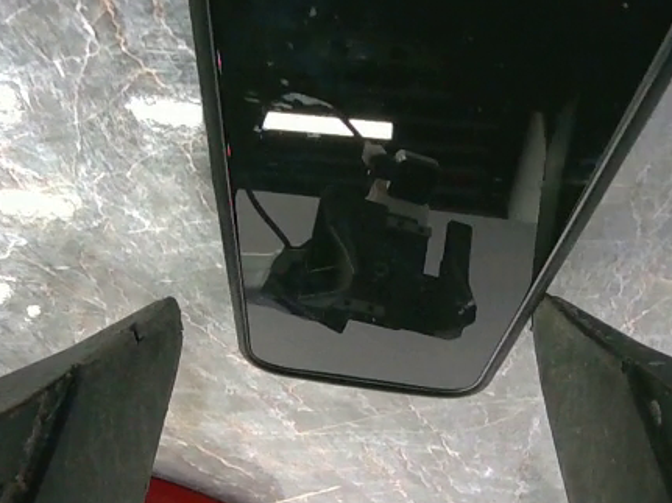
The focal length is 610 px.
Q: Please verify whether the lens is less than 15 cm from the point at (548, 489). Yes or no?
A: No
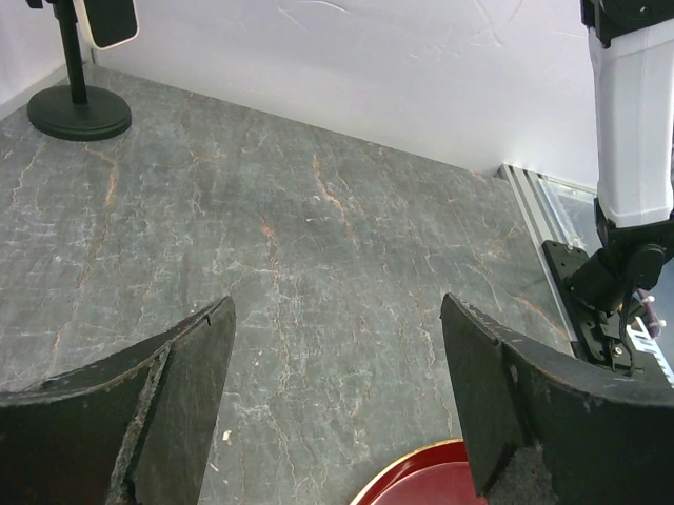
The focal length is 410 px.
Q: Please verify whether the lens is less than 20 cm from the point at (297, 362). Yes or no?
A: No
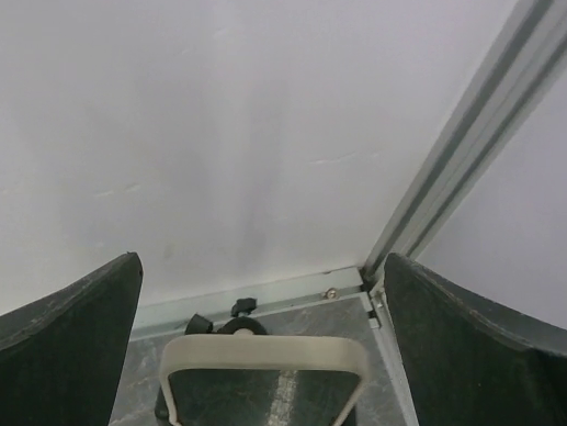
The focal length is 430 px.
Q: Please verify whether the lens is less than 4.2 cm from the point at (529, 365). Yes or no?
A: No
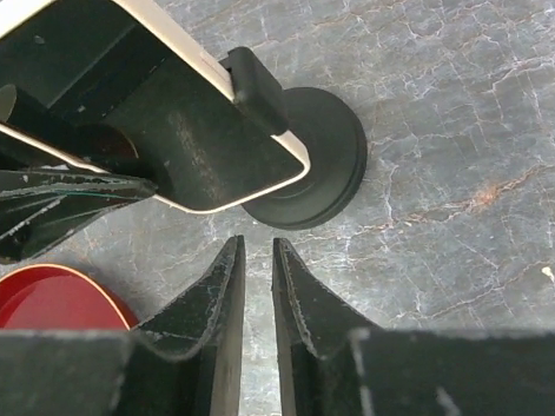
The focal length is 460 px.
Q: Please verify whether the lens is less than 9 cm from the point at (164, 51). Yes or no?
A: No
